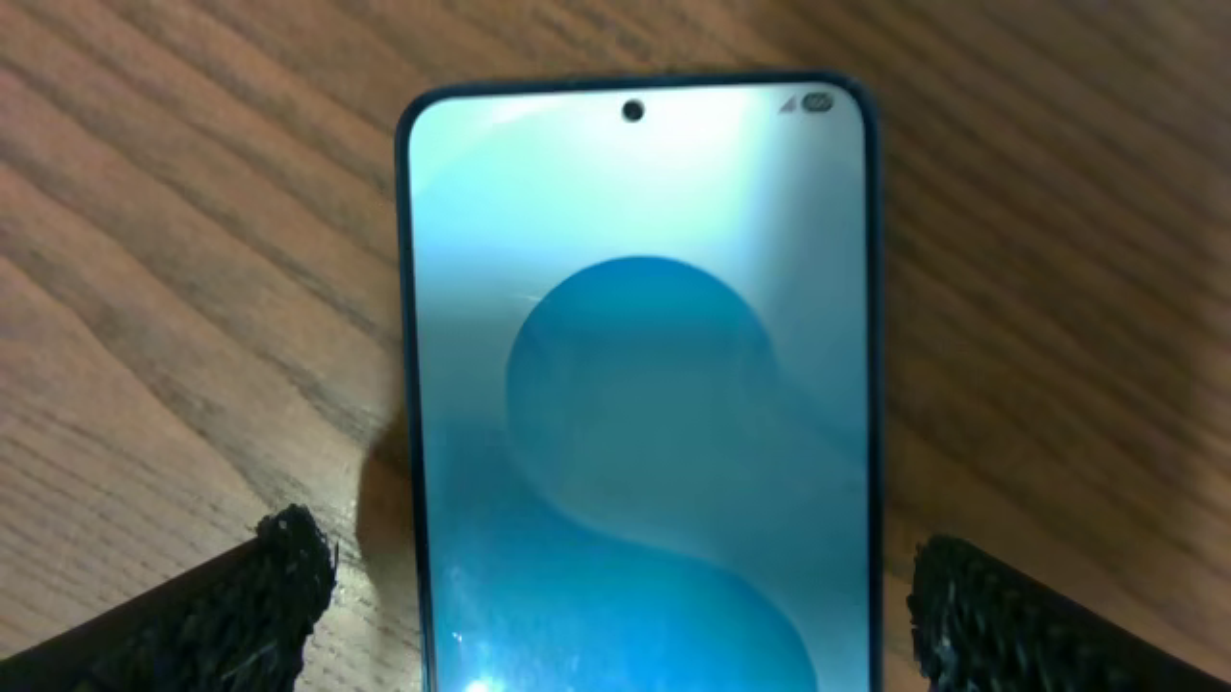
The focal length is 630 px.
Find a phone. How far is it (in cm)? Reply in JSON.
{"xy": [639, 214], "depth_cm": 9.6}
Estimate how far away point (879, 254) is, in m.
0.102
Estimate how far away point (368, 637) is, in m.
0.109
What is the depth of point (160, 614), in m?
0.067
